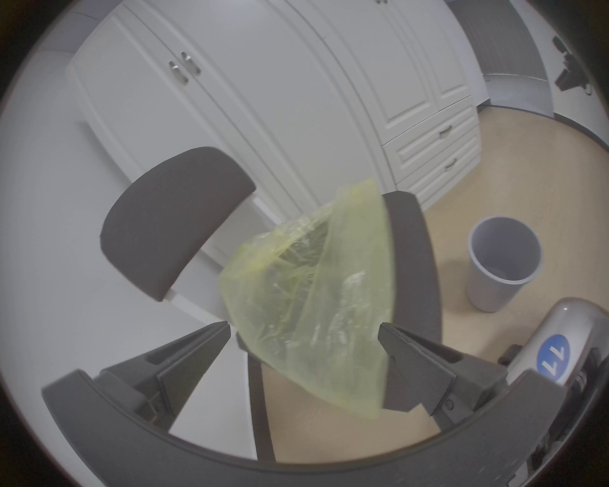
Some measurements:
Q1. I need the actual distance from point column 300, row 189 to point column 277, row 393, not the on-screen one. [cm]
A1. 85.1

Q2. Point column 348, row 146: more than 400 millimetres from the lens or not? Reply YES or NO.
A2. YES

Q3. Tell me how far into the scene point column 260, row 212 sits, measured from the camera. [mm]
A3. 490

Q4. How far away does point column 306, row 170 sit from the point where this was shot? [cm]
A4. 53.4

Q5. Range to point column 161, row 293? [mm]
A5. 237

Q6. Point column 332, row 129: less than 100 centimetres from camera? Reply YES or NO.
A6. YES

